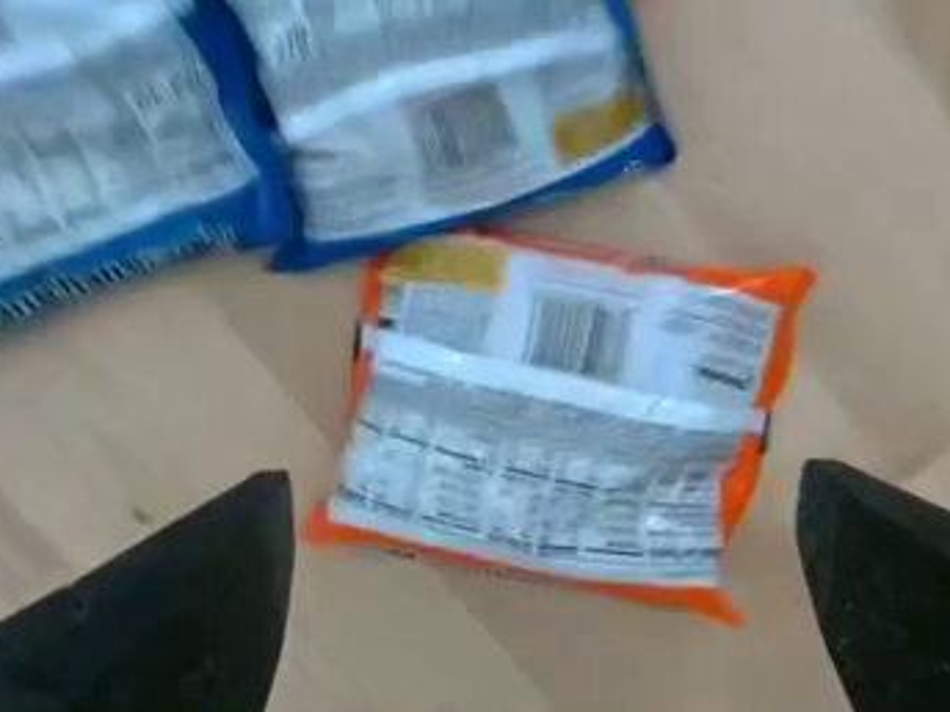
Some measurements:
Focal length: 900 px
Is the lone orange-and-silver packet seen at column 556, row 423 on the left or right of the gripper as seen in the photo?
Right
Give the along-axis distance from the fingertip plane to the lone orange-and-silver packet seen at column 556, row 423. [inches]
6.4 inches
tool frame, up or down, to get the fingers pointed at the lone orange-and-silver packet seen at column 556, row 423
Down
